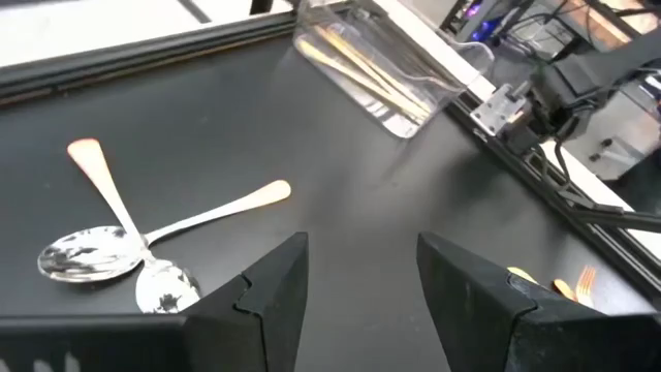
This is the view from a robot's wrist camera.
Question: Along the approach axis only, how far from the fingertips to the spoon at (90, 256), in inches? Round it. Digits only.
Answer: 4

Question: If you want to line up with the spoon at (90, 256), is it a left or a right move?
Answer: left

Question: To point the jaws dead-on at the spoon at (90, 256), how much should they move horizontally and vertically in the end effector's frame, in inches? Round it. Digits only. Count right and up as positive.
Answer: (-7, -3)

